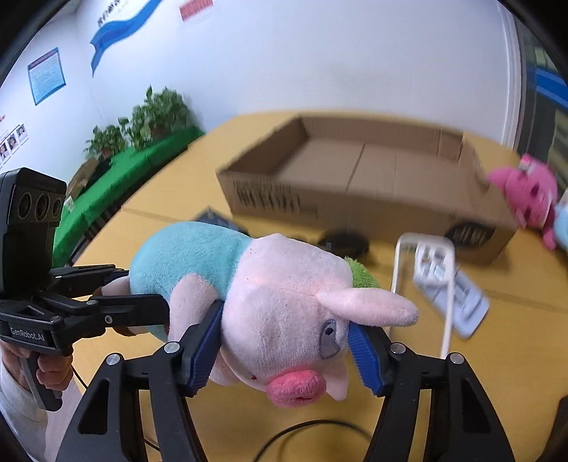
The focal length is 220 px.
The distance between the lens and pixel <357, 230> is 271 millimeters.
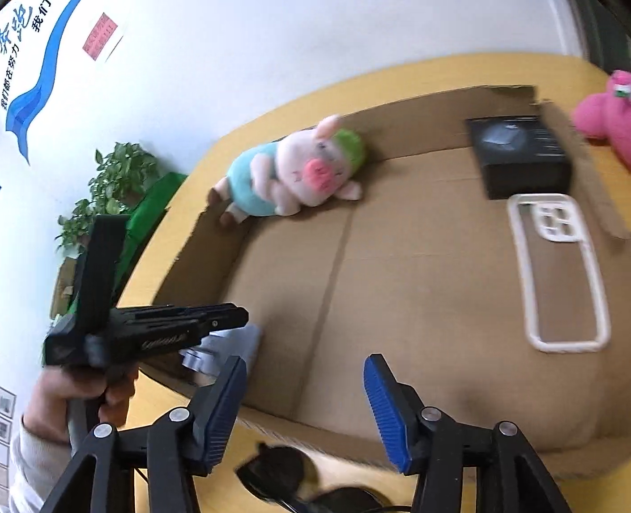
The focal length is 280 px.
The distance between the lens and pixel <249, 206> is 354 millimeters.
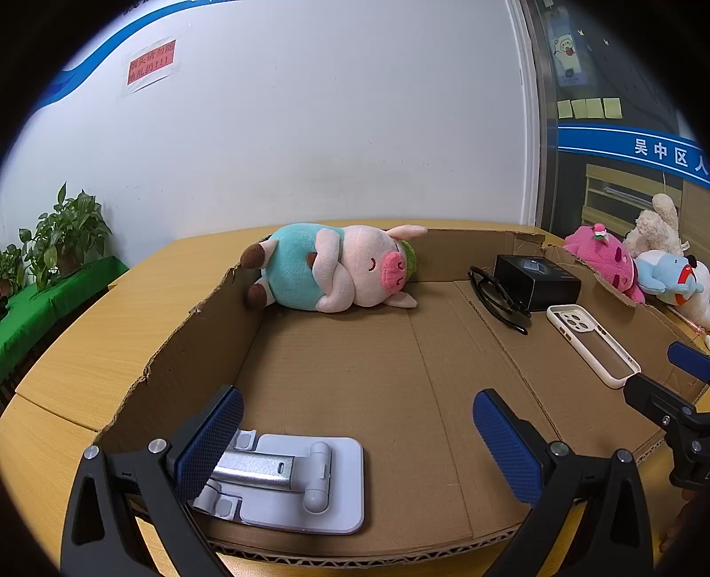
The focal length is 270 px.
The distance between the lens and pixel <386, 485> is 137 millimeters.
